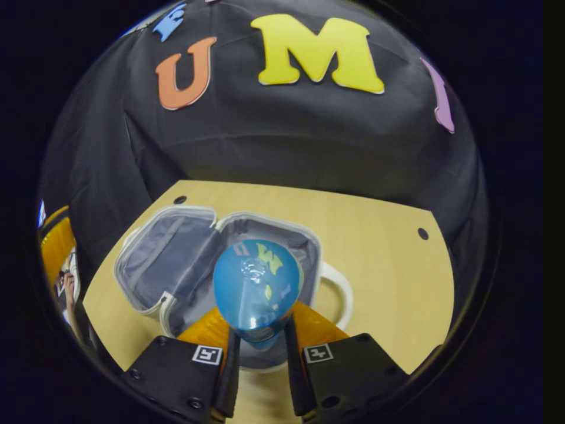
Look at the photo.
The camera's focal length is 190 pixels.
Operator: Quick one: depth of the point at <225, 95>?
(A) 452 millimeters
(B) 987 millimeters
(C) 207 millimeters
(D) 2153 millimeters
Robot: A
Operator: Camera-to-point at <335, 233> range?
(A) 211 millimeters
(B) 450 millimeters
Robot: B
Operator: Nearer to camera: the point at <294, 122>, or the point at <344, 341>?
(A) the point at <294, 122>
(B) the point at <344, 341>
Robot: B
